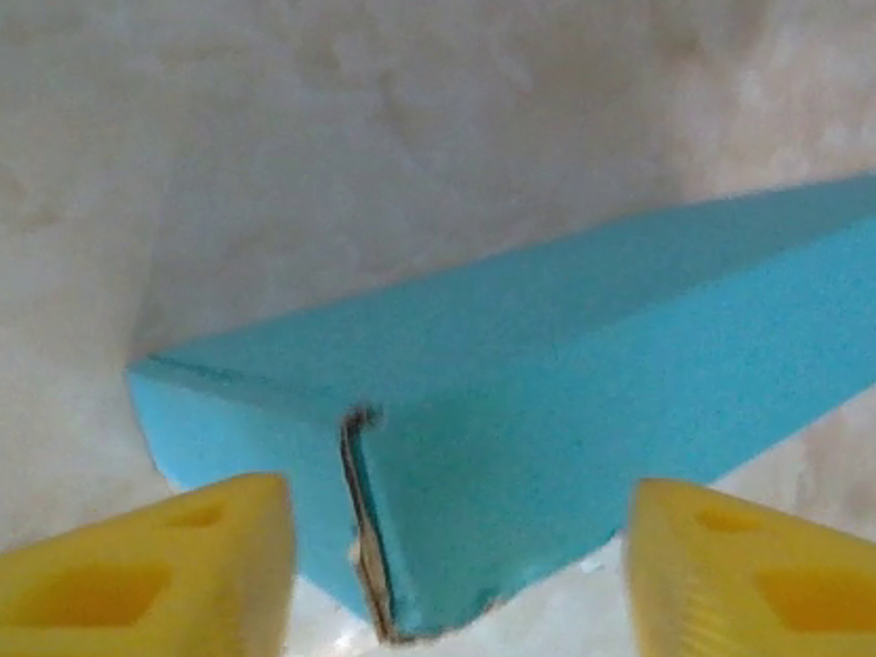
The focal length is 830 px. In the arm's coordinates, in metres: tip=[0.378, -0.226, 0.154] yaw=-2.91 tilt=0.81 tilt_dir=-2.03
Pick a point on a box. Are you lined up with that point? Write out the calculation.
Box: at (489, 512)
Where the gripper would land, going straight down: (418, 503)
Gap right in the image ≈ 0.011 m
Gap up in the image ≈ -0.003 m
Image right, in the arm's axes = (cos(yaw), sin(yaw)) = (cos(-2.91), sin(-2.91)) = (-0.973, -0.230)
Image up, in the arm's axes = (-sin(yaw), cos(yaw)) = (0.230, -0.973)
Move = gap right · image right + gap up · image up = 0.011 · (-0.973, -0.230) + (-0.003) · (0.230, -0.973) = (-0.011, 0.000) m
Goal = tip + move = (0.378, -0.226) + (-0.011, 0.000) = (0.367, -0.226) m
Distance to move = √((-0.011)² + 0.000²) = 0.011 m
Lined up (within 0.02 m)? 0.011 < 0.02, so yes
